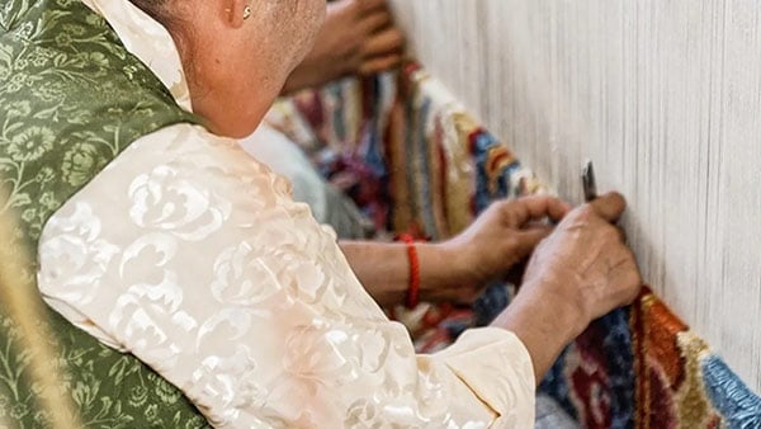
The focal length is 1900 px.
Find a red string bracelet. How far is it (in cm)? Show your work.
Position in the image: (412, 272)
Endpoints: (410, 235), (414, 307)
Apparent size = sqrt((414 - 410)^2 + (307 - 235)^2) = 72 px
Actual size ≈ 6.2 cm
Distance from the camera = focal length * actual size / apparent size = 1900 * 6.2 / 72 = 163.6 cm
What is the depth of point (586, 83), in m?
1.46
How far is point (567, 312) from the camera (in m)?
1.44
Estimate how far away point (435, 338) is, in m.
1.71
